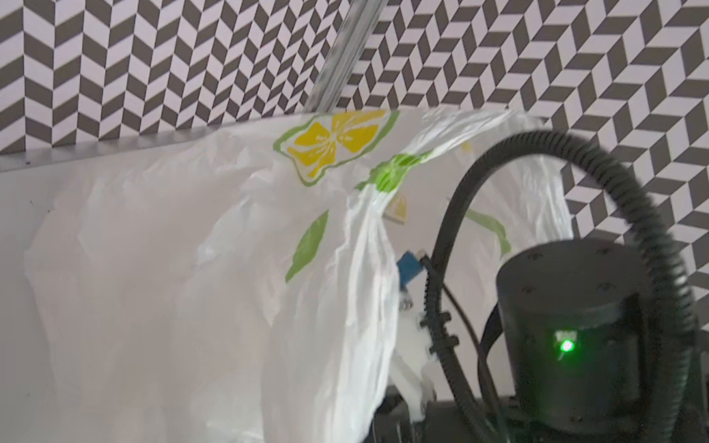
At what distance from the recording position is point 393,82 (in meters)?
0.68

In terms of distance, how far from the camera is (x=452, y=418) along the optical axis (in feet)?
0.77

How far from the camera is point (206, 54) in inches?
20.29

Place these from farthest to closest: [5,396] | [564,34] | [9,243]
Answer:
[564,34], [9,243], [5,396]

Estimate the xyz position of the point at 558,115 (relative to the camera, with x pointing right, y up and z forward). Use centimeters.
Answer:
(23.7, 11.6, 58.8)

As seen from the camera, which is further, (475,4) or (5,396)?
(475,4)

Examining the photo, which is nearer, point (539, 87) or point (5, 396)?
point (5, 396)

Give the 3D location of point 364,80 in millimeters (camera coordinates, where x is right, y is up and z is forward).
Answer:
(12, 193, 707)

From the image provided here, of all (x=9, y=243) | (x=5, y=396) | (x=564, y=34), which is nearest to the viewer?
(x=5, y=396)

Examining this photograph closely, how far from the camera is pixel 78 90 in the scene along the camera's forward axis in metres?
0.42

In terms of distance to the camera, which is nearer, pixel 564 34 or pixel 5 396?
pixel 5 396

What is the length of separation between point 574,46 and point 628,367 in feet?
1.50

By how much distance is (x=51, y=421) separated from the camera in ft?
0.93

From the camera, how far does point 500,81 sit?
2.005ft

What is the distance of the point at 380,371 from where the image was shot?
0.352 feet

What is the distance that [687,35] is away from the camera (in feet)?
1.68

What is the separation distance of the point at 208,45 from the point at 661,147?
0.50 metres

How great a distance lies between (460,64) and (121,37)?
0.41 meters

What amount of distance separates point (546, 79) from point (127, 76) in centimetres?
47.3

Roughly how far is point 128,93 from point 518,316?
43.7cm

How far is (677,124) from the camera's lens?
535mm

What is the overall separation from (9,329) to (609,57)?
2.072 feet

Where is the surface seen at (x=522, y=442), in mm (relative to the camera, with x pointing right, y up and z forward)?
(79, -100, 224)
